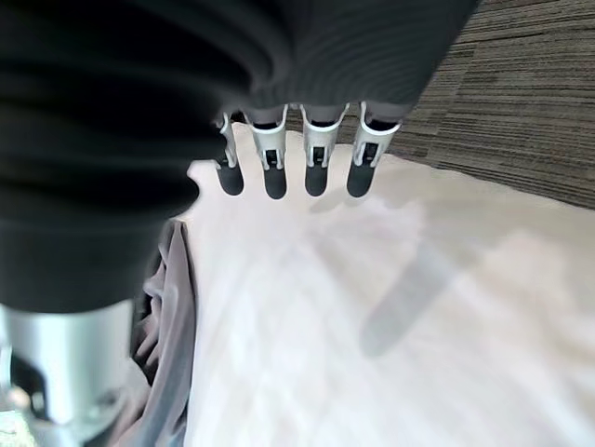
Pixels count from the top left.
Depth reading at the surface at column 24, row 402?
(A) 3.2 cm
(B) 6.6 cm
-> (B) 6.6 cm
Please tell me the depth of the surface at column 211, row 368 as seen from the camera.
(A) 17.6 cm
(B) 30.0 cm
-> (B) 30.0 cm
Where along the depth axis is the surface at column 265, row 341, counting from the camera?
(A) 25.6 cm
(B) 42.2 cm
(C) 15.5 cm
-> (A) 25.6 cm
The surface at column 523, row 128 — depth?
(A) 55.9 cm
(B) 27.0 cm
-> (A) 55.9 cm
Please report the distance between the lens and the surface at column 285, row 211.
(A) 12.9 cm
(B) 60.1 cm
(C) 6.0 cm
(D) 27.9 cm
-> (D) 27.9 cm
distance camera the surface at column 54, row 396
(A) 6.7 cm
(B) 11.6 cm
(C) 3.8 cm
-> (A) 6.7 cm
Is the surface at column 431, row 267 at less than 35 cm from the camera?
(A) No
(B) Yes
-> (B) Yes
